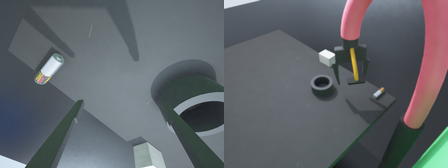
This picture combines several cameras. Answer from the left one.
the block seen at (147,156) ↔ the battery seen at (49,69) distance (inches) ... 12.8
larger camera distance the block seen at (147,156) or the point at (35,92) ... point at (35,92)
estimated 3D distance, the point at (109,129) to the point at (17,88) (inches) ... 55.3
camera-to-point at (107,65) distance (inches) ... 6.5
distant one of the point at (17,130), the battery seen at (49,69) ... point at (17,130)
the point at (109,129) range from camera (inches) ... 59.1
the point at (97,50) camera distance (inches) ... 6.1
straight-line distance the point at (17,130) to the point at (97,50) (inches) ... 101.9
